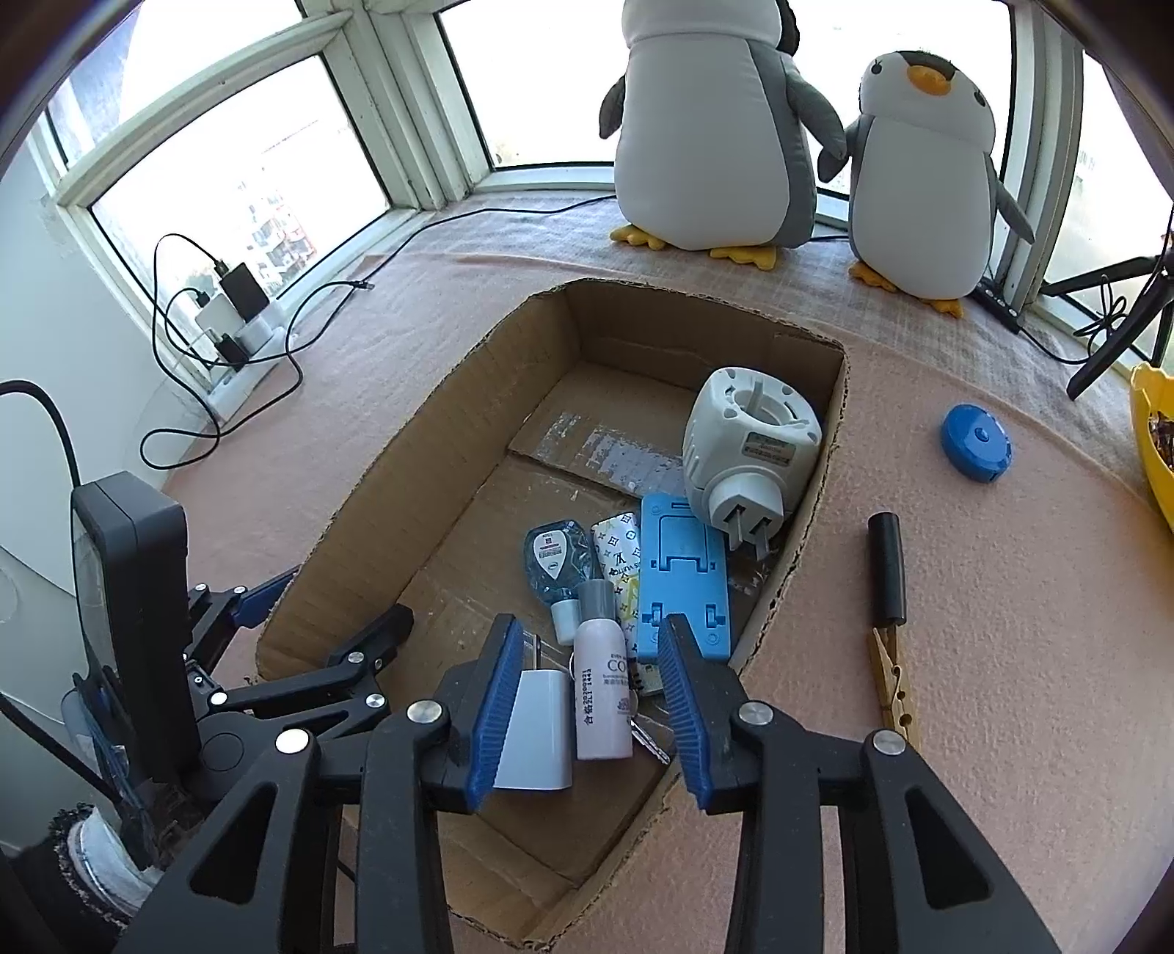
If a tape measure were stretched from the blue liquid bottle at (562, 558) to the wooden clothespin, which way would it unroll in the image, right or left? right
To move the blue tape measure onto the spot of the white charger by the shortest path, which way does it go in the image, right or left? left
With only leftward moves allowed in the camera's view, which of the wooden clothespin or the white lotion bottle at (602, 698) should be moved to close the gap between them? the wooden clothespin
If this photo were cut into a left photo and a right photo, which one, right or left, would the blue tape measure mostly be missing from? left
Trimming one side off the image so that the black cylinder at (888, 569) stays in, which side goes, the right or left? left
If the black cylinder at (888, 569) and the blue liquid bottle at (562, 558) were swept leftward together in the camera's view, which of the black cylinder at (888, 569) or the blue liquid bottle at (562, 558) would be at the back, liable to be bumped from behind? the black cylinder
